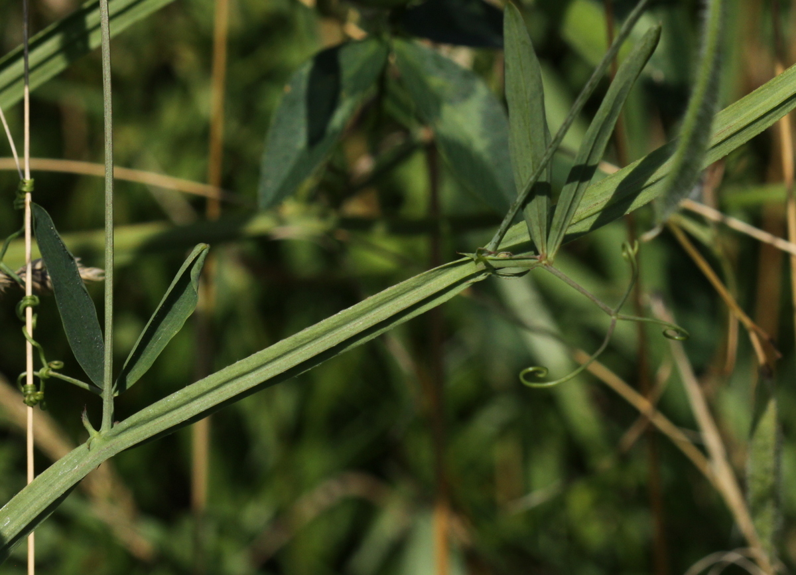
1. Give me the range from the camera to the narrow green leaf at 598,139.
Roughly 18.2cm.
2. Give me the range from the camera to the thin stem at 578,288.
Roughly 17.8cm.
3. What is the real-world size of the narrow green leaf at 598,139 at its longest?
4.4cm.
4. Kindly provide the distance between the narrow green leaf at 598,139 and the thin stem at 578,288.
It comes to 2.7cm.
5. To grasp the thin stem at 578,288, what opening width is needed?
roughly 0.1cm
